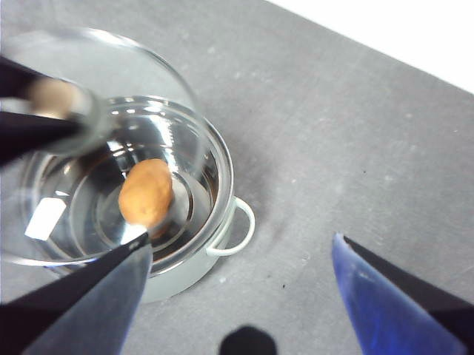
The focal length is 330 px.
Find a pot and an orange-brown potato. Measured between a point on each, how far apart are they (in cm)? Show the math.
Pot: pixel (226, 174), depth: about 39.2 cm
Orange-brown potato: pixel (147, 194), depth: about 40.4 cm
Gap across the image: about 9.9 cm
Depth gap = 40.4 - 39.2 = 1.2 cm
Total distance = sqrt(gap across the image^2 + depth gap^2) = sqrt(9.9^2 + 1.2^2) = 10.0 cm
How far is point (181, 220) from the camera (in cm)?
46.9
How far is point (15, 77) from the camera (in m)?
0.248
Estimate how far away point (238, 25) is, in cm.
70.6
